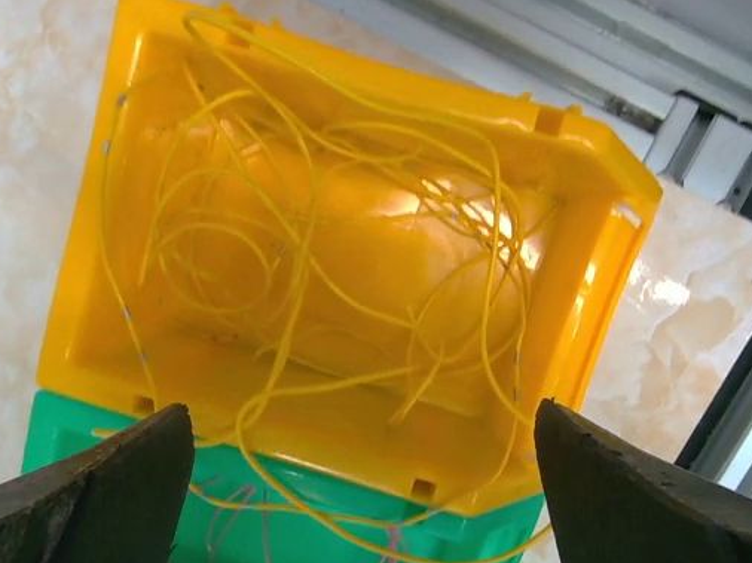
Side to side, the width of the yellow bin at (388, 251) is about 12 cm.
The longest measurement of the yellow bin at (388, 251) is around 18 cm.
